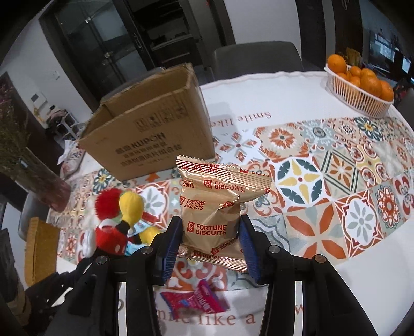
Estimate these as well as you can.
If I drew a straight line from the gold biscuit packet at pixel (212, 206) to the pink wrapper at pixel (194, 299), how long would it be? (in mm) about 142 millimeters
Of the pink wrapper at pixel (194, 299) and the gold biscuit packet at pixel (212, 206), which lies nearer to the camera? the gold biscuit packet
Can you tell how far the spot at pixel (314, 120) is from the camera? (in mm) about 287 millimeters
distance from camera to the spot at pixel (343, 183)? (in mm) about 200 millimeters
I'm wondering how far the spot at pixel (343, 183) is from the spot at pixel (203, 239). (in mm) about 255 millimeters
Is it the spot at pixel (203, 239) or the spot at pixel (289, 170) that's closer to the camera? the spot at pixel (203, 239)
